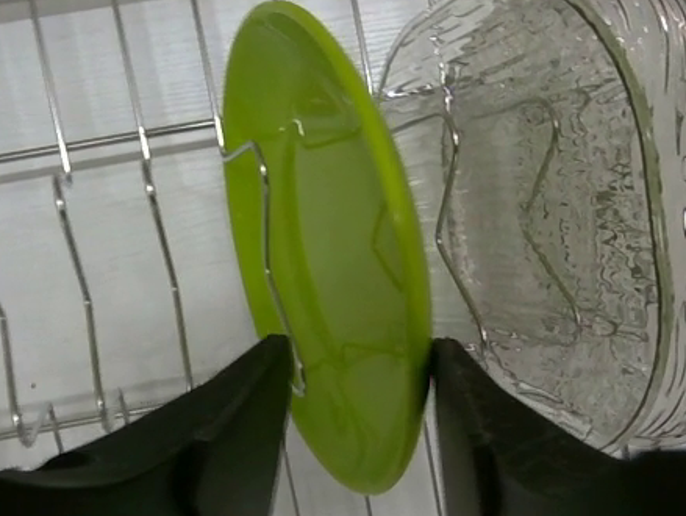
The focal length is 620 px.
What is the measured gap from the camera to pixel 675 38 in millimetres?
137

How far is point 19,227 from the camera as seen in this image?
0.886ft

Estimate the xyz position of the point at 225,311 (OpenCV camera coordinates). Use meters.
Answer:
(-0.052, 0.024, 0.276)

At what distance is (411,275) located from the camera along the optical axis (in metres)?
0.129

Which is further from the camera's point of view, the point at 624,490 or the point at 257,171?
the point at 257,171

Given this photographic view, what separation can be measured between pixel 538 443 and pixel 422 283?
0.055m

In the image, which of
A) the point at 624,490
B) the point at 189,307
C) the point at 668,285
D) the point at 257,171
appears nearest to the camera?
the point at 624,490

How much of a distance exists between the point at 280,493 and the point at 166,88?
18.8cm

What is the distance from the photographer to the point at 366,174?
146mm

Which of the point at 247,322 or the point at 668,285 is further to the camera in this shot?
the point at 247,322

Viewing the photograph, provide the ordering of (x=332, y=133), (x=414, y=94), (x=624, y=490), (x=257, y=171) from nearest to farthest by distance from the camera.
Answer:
(x=624, y=490), (x=332, y=133), (x=257, y=171), (x=414, y=94)

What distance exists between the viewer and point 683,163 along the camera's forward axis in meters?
0.132

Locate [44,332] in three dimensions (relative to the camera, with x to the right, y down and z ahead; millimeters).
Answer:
(-131, 33, 275)

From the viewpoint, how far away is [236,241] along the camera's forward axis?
262 millimetres

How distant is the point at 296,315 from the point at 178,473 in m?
0.134

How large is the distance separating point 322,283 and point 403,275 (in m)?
0.063

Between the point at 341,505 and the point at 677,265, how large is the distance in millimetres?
208

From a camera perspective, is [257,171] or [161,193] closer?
[257,171]

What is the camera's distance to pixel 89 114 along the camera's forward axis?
0.266 meters

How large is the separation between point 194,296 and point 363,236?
137mm

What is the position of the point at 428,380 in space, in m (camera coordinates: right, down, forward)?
(0.020, 0.029, 0.143)

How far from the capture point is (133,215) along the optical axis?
27.1cm

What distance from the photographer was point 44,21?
0.261 meters
